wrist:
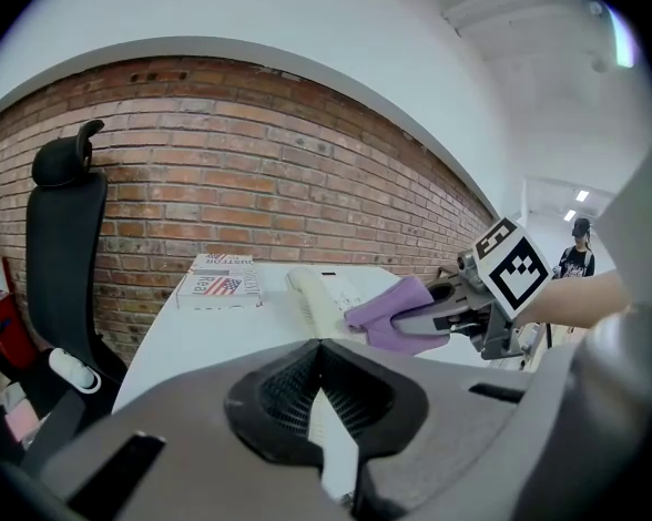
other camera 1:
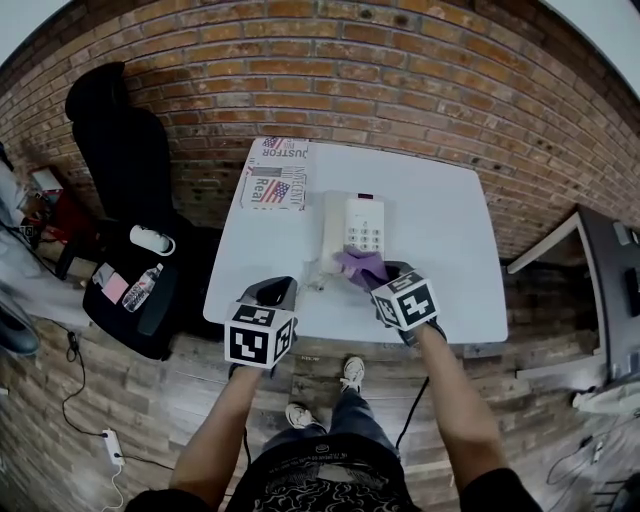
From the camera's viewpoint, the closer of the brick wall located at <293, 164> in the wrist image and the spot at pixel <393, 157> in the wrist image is the brick wall located at <293, 164> in the wrist image.
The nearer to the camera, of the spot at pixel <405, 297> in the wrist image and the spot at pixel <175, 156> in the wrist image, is the spot at pixel <405, 297> in the wrist image.
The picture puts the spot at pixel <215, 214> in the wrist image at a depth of 46.8 cm.
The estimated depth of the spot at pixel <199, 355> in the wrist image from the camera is 18.3 cm.
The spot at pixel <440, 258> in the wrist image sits 119.3 cm from the camera.
